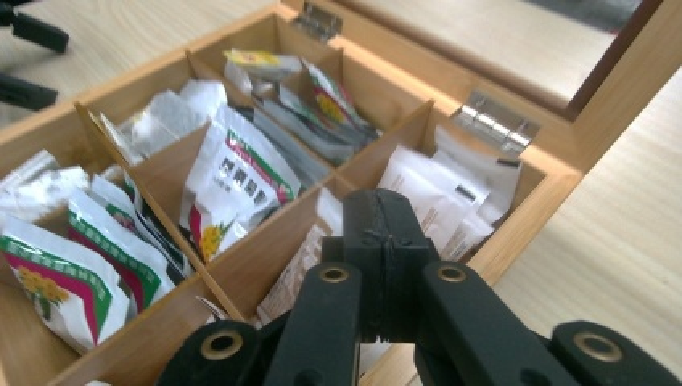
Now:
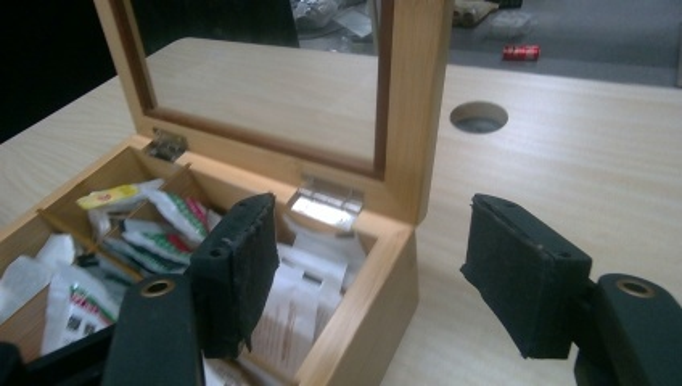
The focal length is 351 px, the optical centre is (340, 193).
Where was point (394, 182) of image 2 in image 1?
[585, 128]
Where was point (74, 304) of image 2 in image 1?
[230, 148]
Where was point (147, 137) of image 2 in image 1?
[293, 9]
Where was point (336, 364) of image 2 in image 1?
[501, 272]
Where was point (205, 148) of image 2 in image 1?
[362, 37]
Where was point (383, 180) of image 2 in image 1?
[572, 122]
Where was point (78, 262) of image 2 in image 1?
[238, 111]
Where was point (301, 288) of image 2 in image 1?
[450, 199]
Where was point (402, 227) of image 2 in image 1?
[573, 172]
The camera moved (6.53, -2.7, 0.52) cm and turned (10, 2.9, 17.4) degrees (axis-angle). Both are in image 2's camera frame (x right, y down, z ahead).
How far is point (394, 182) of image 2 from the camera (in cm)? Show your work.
In image 1: (585, 128)
Lens distortion: small
Without the rotation = (585, 128) rotated by (-10, -2.9, -17.4) degrees = (533, 127)
Shift in x = 533 − 394 = 139 px
Pixels from centre = 533 − 340 = 193 px
Depth = (focal length × move right − pixels from centre × move ahead) / shift = (351 × 6.53 − 193 × 0.52) / 139 = (2292.03 − 100.36) / 139 = 2191.67 / 139 = 15.8 cm
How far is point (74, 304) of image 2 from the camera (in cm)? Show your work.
In image 1: (230, 148)
Lens distortion: small
Without the rotation = (230, 148) rotated by (-10, -2.9, -17.4) degrees = (211, 247)
Shift in x = 211 − 74 = 137 px
Pixels from centre = 211 − 340 = -129 px
Depth = (focal length × move right − pixels from centre × move ahead) / shift = (351 × 6.53 − (-129) × 0.52) / 137 = (2292.03 − (-67.08)) / 137 = 2359.11 / 137 = 17.2 cm
